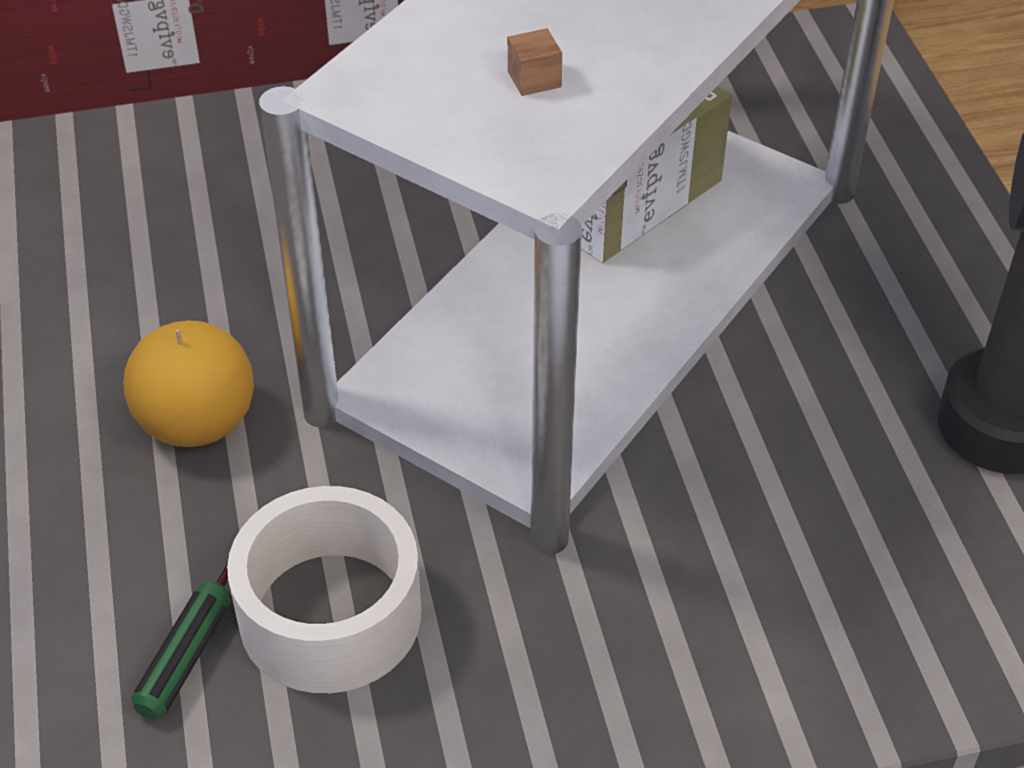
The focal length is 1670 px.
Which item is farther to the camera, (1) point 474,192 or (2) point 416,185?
(2) point 416,185

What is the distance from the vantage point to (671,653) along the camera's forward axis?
85.5 cm

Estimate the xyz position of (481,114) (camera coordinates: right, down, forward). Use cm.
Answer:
(-1.4, -12.7, 78.6)

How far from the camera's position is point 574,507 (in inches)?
36.05

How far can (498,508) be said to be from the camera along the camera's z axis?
0.914m

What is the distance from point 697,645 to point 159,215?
1.505 ft

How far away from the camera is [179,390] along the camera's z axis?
89.9cm

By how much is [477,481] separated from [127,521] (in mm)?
192

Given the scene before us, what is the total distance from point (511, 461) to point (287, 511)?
0.134 metres

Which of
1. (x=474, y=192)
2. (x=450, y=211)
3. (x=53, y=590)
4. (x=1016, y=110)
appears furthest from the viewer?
(x=1016, y=110)

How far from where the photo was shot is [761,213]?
41.63 inches

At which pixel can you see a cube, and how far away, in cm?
(534, 62), 78.3 cm

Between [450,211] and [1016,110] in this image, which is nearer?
[450,211]

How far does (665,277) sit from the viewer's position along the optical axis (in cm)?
101.9

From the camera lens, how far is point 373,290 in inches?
40.54

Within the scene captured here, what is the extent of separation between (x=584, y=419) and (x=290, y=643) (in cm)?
22.7

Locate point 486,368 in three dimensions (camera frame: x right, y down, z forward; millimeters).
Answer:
(-15, -9, 969)

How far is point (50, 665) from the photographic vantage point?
0.850 m
